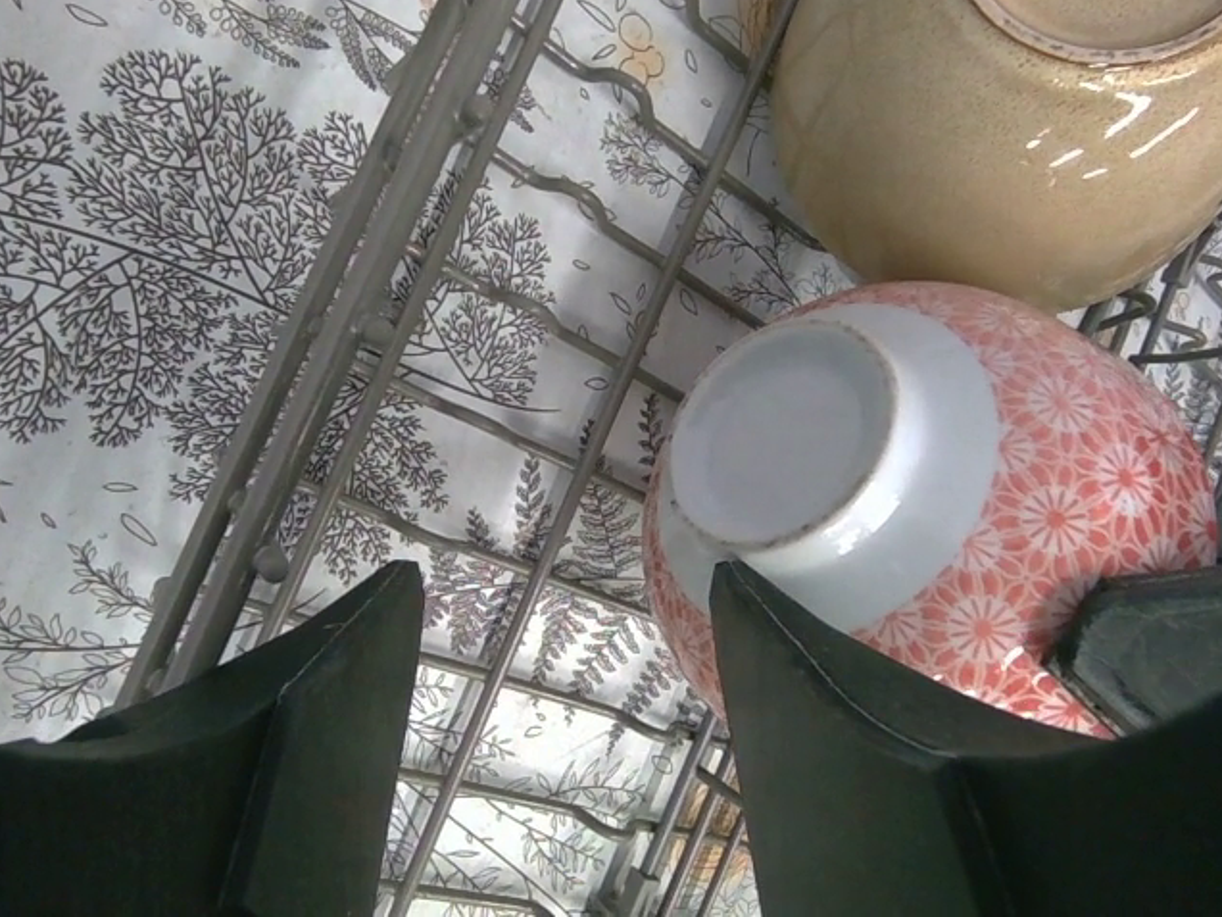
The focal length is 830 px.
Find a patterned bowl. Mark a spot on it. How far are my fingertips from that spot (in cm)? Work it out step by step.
Where the fingertips would meet: pixel (570, 568), depth ~ 14.9 cm
Patterned bowl: pixel (927, 456), depth ~ 14.4 cm
Ahead = object depth - fingertip depth = 14.4 - 14.9 = -0.5 cm
Right of the fingertips ~ 6.2 cm
Down from the fingertips ~ -2.0 cm
Straight-line distance = sqrt(ahead**2 + right**2 + down**2) = sqrt((-0.5)**2 + 6.2**2 + (-2.0)**2) = 6.5 cm
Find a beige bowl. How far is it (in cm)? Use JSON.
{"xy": [1023, 133], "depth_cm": 15.7}
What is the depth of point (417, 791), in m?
0.210
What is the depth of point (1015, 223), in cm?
16.9
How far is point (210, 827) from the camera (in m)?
0.062
